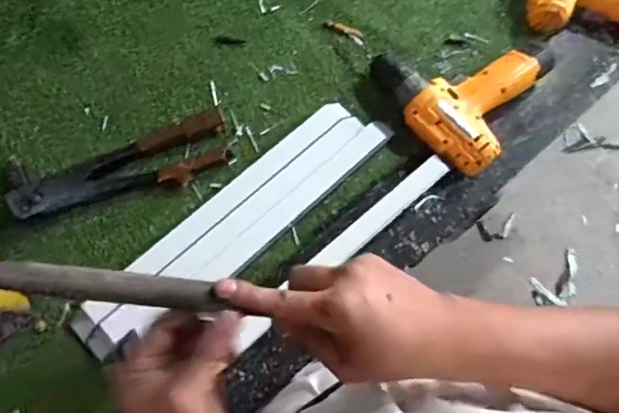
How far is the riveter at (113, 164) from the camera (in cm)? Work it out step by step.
Edge pixels: (3, 194), (222, 133)
Real span ≈ 26.8 cm
Span in pixels = sqrt((222 - 3)^2 + (194 - 133)^2) = 227 px
Focal length ≈ 480 px
Distance = focal length * real span / span in pixels = 480 * 26.8 / 227 = 56.7 cm
